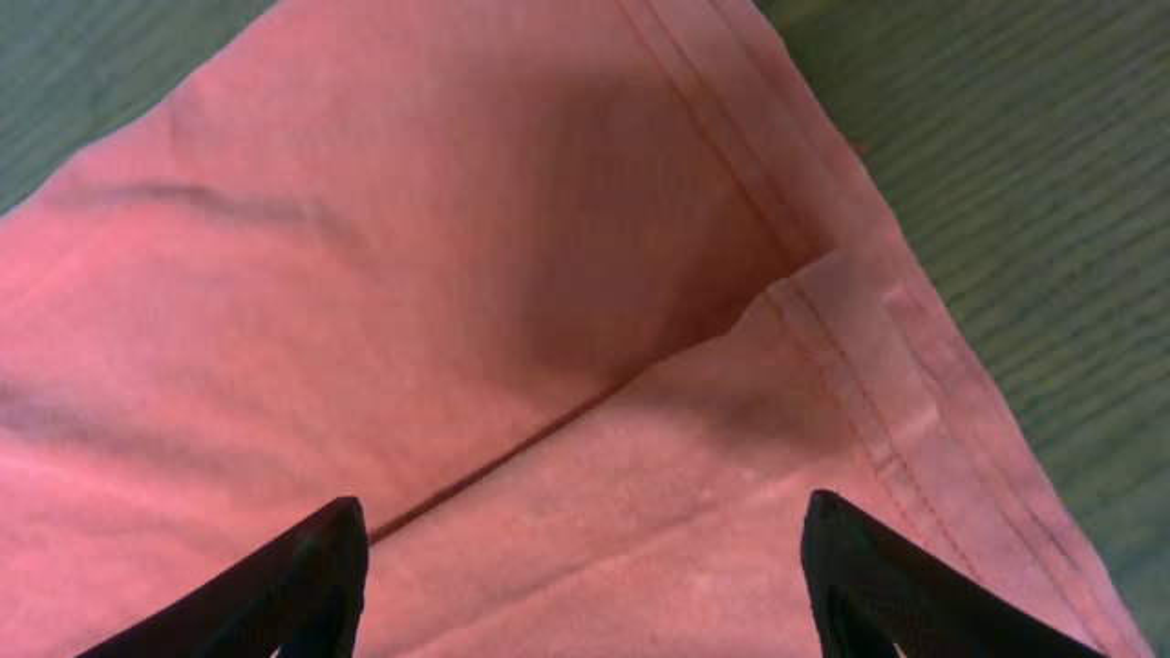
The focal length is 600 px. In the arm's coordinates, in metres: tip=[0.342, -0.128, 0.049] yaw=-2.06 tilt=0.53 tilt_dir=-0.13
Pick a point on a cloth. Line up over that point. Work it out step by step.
Cloth: at (384, 282)
Going straight down, the gripper lands at: (627, 476)
Offset right in the picture ≈ -0.069 m
Offset up in the picture ≈ 0.051 m
Picture right, in the arm's axes = (cos(yaw), sin(yaw)) = (cos(-2.06), sin(-2.06)) = (-0.470, -0.883)
Picture up, in the arm's axes = (-sin(yaw), cos(yaw)) = (0.883, -0.470)
Move = offset right · picture right + offset up · picture up = -0.069 · (-0.470, -0.883) + 0.051 · (0.883, -0.470) = (0.077, 0.037) m
Goal = tip + move = (0.342, -0.128) + (0.077, 0.037) = (0.419, -0.091) m
Length of the move = √(0.077² + 0.037²) = 0.085 m
Lined up before the move (within 0.02 m)? 0.085 ≥ 0.02, so no
